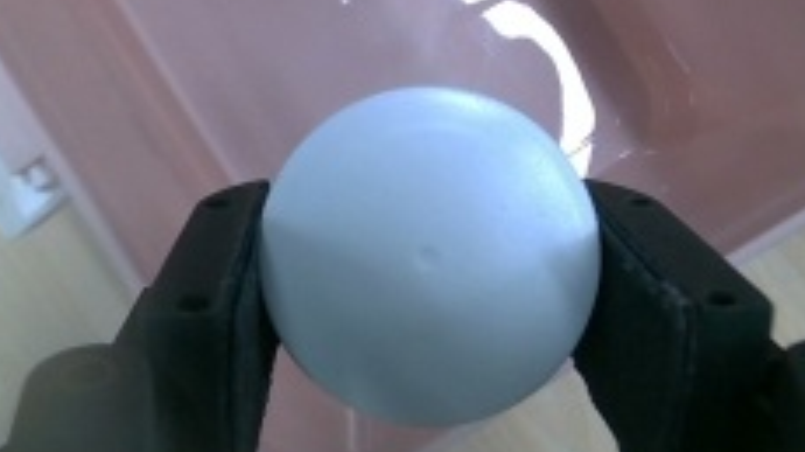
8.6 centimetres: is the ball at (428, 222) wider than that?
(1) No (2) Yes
1
